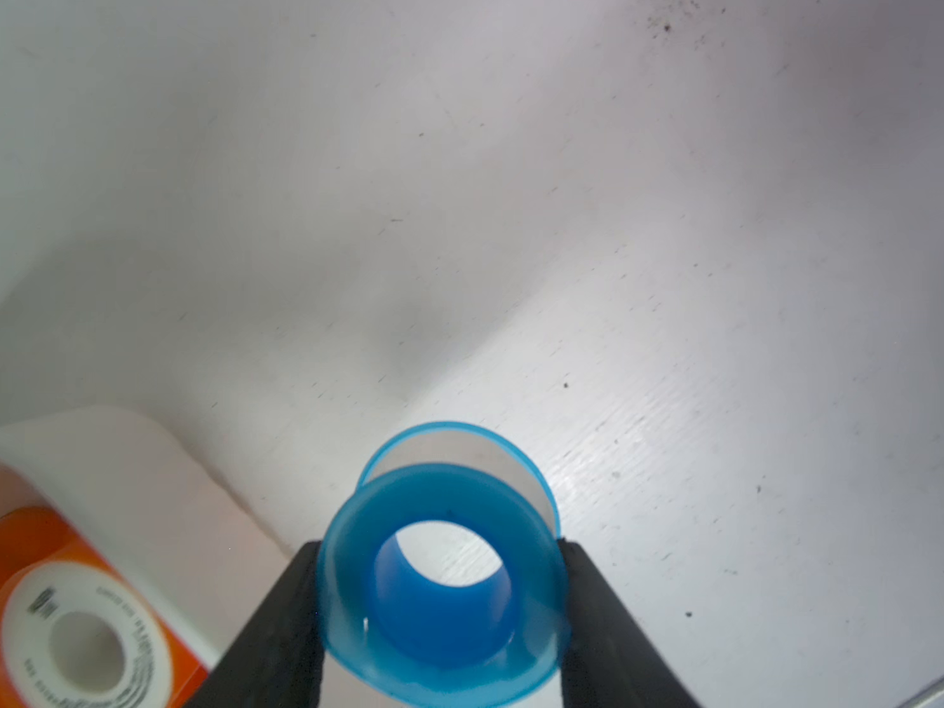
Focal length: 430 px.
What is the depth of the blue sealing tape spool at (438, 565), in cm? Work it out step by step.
Actual size ~ 4.8 cm
Edges: (317, 570), (562, 561)
Size in the image = sqrt((562 - 317)**2 + (570 - 561)**2) = 245 px
Distance = focal length * actual size / size in the image = 430 * 4.8 / 245 = 8.4 cm
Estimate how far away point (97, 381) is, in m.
0.20
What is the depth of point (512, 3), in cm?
16.7
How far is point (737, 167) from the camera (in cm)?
16.7
